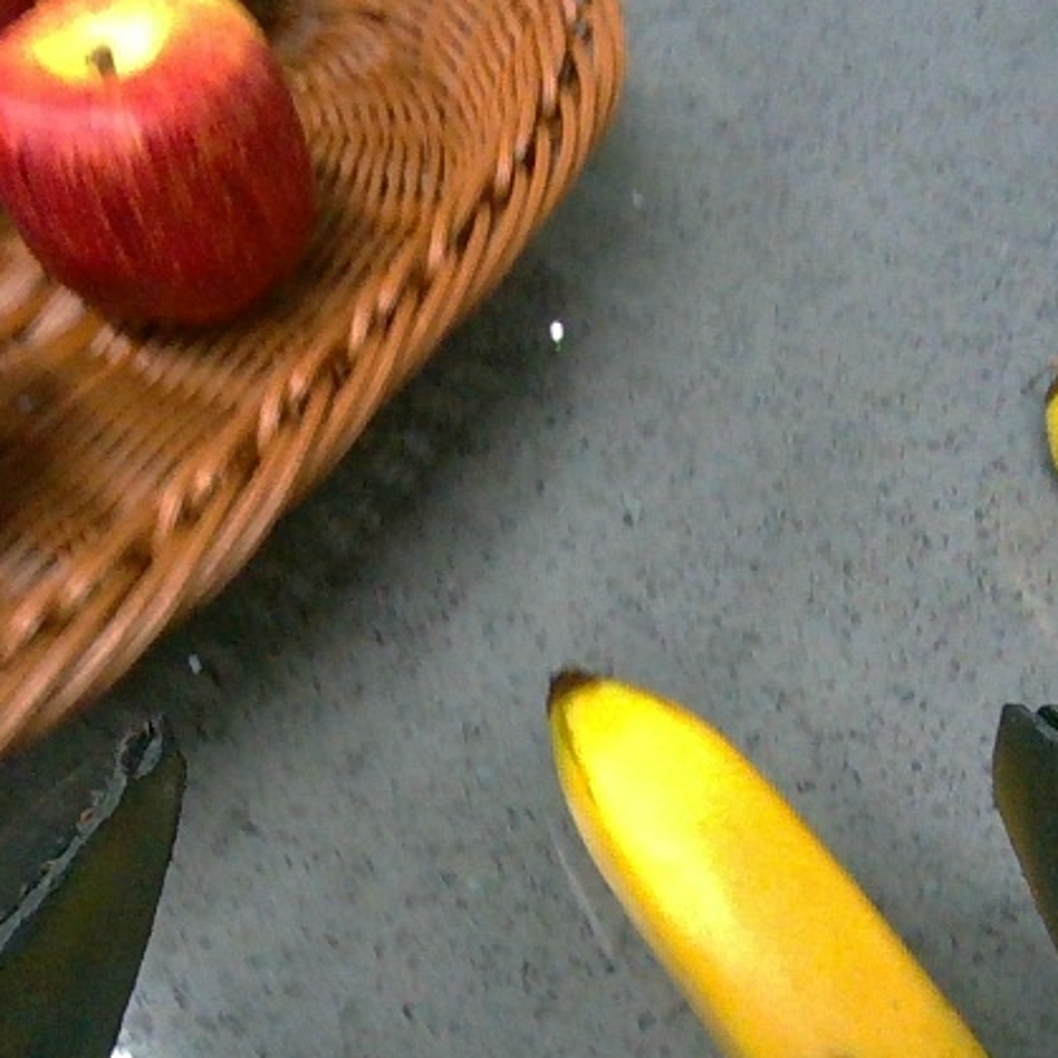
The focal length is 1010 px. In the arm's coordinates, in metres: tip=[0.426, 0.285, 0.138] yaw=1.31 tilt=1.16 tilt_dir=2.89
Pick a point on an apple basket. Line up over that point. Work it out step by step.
Apple basket: pixel (450, 34)
Spot straight below the gripper: (520, 968)
Gap right in the picture ≈ -0.019 m
Gap up in the picture ≈ 0.226 m
Picture right, in the arm's axes = (cos(yaw), sin(yaw)) = (cos(1.31), sin(1.31)) = (0.258, 0.966)
Picture up, in the arm's axes = (-sin(yaw), cos(yaw)) = (-0.966, 0.258)
Move = gap right * picture right + gap up * picture up = -0.019 * (0.258, 0.966) + 0.226 * (-0.966, 0.258) = (-0.223, 0.040) m
Goal = tip + move = (0.426, 0.285) + (-0.223, 0.040) = (0.203, 0.325) m
Length of the move = sqrt((-0.223)^2 + 0.040^2) = 0.227 m
Already lined up (within 0.02 m)? 0.227 >= 0.02, so no
